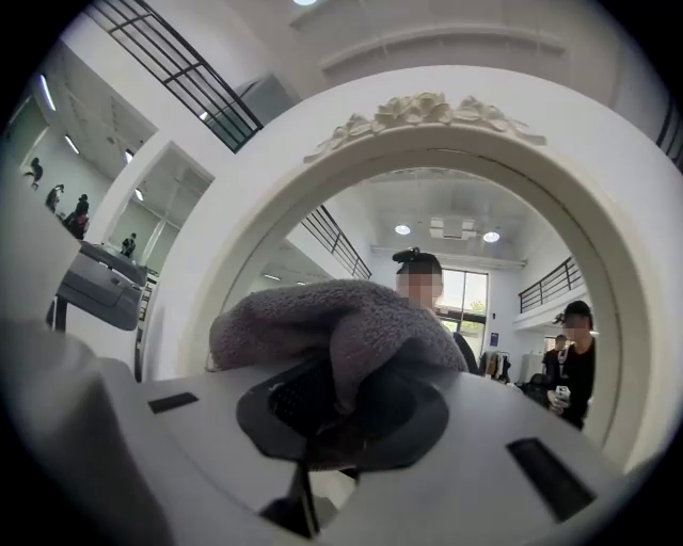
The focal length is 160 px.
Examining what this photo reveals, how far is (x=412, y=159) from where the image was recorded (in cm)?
17.9

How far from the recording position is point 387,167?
0.204 metres

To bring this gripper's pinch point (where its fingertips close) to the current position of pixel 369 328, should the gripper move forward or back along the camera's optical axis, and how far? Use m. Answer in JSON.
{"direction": "back", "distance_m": 0.030}

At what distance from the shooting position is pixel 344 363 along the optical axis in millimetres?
79

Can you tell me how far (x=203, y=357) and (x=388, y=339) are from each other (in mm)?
273

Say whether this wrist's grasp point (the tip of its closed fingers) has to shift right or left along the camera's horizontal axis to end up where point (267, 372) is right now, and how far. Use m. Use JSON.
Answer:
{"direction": "left", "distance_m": 0.030}

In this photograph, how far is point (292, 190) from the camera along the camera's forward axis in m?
0.218

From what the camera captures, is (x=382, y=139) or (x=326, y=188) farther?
(x=326, y=188)

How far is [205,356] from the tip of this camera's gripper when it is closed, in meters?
0.229

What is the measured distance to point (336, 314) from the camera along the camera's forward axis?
0.270ft

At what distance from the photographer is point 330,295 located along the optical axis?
8.2 cm

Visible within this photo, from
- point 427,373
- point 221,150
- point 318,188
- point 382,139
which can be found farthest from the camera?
point 221,150

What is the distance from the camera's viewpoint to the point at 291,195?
222 millimetres

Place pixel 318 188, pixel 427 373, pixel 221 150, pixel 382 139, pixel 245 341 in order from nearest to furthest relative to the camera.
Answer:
1. pixel 427 373
2. pixel 245 341
3. pixel 382 139
4. pixel 318 188
5. pixel 221 150

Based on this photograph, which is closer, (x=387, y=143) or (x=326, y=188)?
(x=387, y=143)

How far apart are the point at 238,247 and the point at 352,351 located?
8.81 inches

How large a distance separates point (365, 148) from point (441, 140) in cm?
9.8

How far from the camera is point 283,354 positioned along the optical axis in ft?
0.295

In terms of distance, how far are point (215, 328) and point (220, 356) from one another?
0.020 m

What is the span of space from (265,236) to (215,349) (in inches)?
7.29

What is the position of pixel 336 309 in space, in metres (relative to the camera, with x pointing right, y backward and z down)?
(-0.003, -0.082, 0.020)

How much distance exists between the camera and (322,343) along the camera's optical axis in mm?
89

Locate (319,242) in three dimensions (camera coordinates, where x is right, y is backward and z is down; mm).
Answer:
(-548, -3654, -659)

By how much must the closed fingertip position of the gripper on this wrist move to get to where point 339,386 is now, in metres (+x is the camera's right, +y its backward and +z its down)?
(0.005, 0.023, 0.015)

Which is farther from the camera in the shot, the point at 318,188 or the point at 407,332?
the point at 318,188

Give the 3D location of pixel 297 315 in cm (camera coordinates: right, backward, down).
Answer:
(-2.5, -8.4, 2.4)
